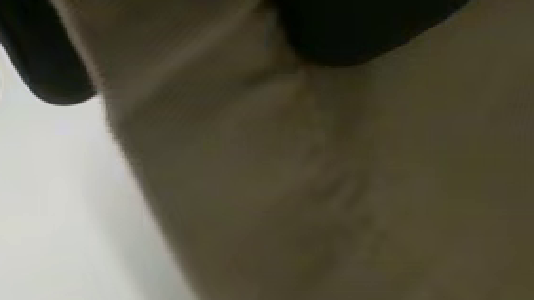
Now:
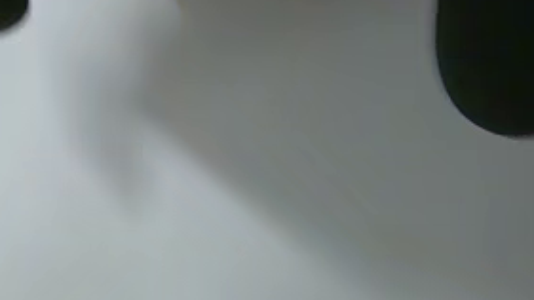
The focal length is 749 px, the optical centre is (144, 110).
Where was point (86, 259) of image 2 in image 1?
out of view
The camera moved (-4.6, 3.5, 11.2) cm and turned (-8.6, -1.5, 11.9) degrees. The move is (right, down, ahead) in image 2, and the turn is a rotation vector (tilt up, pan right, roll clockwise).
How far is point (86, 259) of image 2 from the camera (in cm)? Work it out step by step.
Same point in image 1: out of view, so can't triangulate
Depth by eye ≈ 20.9 cm
